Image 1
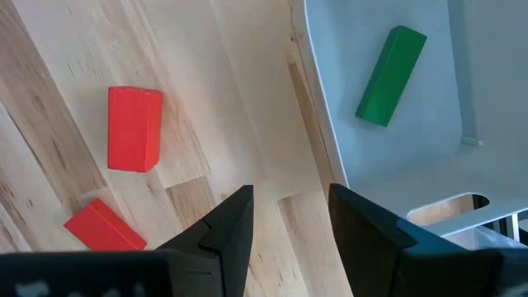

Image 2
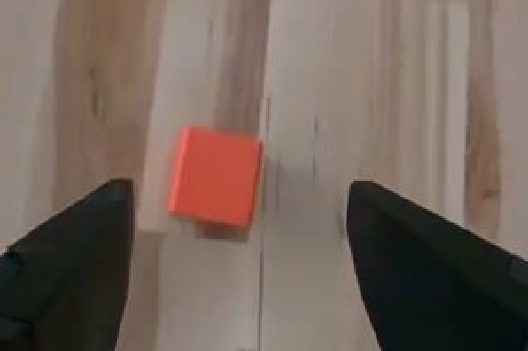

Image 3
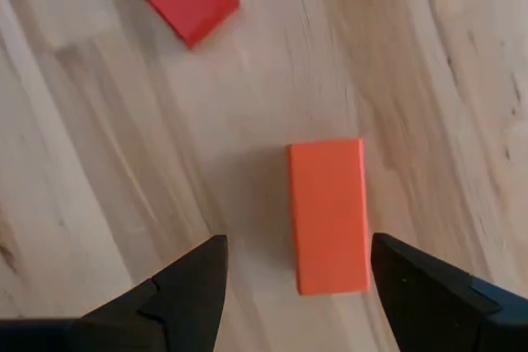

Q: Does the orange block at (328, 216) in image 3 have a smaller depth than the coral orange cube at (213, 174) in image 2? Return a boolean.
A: True
